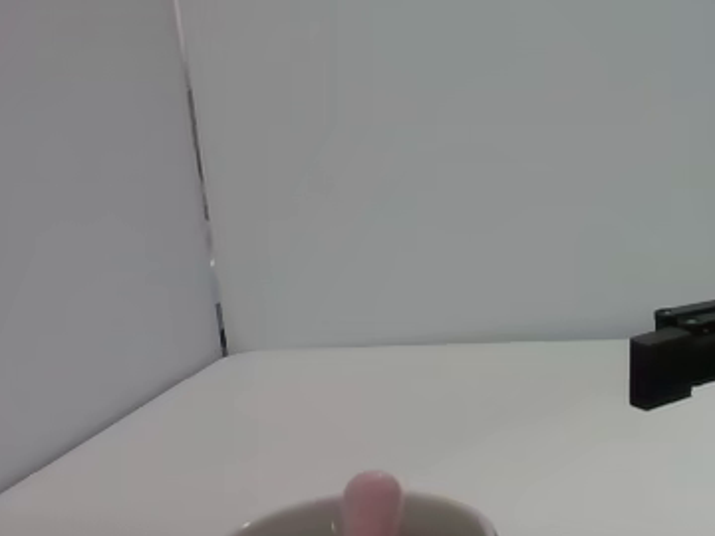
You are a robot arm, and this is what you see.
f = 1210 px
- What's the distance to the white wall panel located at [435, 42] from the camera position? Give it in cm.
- About 78.7 cm.
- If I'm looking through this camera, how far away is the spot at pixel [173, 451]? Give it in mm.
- 715 mm.
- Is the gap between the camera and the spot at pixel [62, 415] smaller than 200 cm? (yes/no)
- yes
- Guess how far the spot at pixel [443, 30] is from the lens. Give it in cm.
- I'd say 78.3 cm.
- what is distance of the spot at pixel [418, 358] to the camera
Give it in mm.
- It's 834 mm away.
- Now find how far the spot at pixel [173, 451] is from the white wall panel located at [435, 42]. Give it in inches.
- Approximately 12.2 in.
